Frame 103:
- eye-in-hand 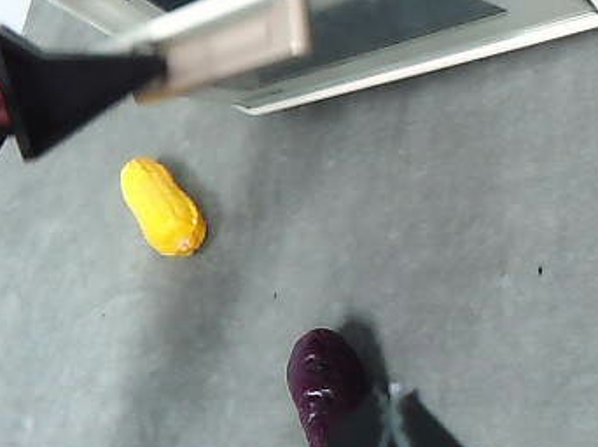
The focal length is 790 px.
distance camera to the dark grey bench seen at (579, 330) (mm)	407
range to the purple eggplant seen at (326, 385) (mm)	470
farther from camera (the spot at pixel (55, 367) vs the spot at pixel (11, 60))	spot at pixel (55, 367)
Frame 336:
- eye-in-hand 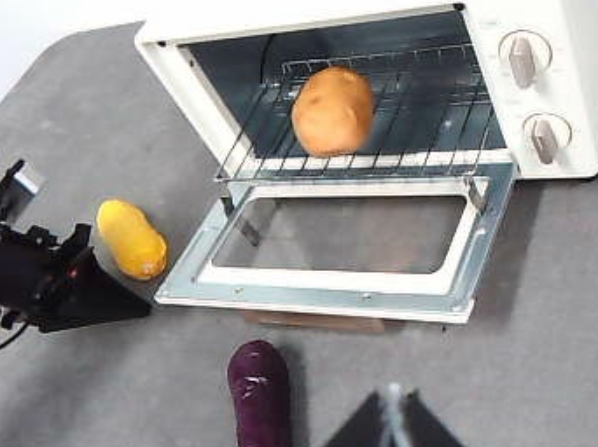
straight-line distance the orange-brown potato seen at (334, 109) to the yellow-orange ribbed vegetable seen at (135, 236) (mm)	258
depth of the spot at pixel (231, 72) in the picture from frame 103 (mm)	435
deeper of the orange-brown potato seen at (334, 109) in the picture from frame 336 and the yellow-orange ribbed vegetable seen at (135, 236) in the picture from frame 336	yellow-orange ribbed vegetable
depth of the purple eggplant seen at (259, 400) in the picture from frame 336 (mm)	590
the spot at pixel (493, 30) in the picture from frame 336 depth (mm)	528
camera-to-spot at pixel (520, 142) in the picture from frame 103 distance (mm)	473
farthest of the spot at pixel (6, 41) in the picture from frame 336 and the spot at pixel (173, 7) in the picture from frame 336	spot at pixel (6, 41) in the picture from frame 336
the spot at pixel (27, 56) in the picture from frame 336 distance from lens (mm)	1269
